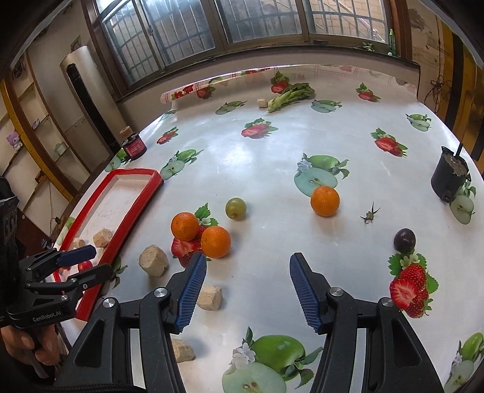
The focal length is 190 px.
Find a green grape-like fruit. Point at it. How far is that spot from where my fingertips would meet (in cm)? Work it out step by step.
Where the fingertips would meet: pixel (248, 259), depth ~ 12.9 cm
Green grape-like fruit: pixel (235, 209), depth ~ 21.5 cm
Forward = object depth - fingertip depth = 21.5 - 12.9 = 8.6 cm
Right of the fingertips ~ -1.4 cm
Down from the fingertips ~ -3.6 cm
Distance = sqrt(forward**2 + right**2 + down**2) = sqrt(8.6**2 + (-1.4)**2 + (-3.6)**2) = 9.4 cm
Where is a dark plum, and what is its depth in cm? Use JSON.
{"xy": [404, 240], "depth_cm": 14.0}
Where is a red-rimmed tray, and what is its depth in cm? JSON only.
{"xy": [132, 206], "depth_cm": 25.6}
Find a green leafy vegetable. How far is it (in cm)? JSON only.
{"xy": [290, 95], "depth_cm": 39.6}
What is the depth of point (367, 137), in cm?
27.6
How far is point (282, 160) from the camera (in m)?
0.280
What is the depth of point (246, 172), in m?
0.281
